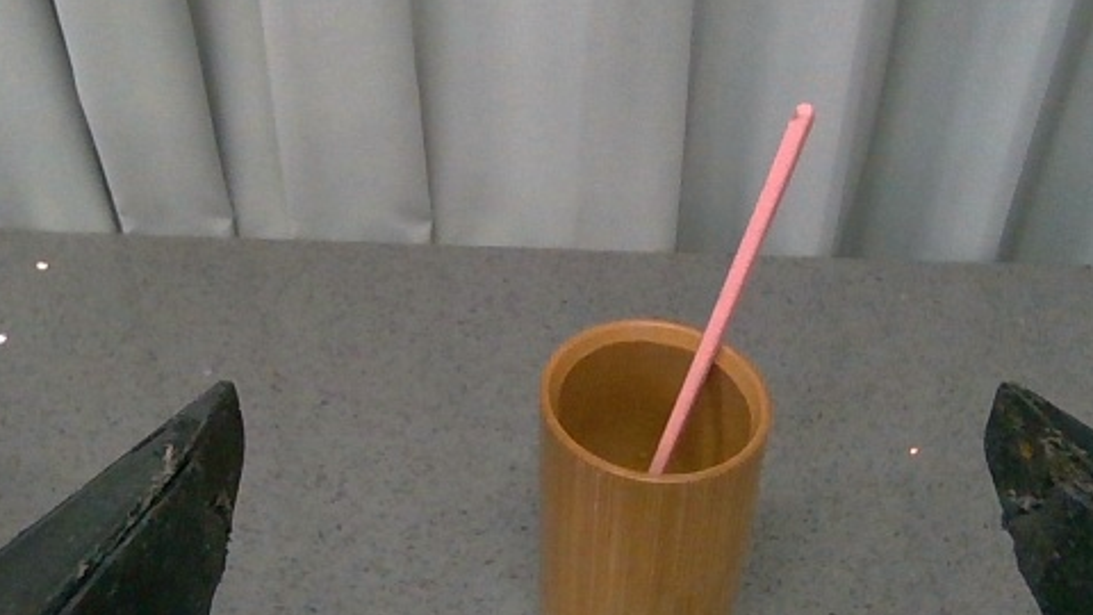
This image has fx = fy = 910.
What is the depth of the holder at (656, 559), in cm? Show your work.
Actual size ~ 7.5 cm
Edge pixels: (543, 511), (754, 511)
Size in the image = 754 - 543 = 211 px
Distance = focal length * actual size / size in the image = 910 * 7.5 / 211 = 32.3 cm
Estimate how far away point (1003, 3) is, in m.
0.554
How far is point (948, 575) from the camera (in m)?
0.406
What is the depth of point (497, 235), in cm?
64.9
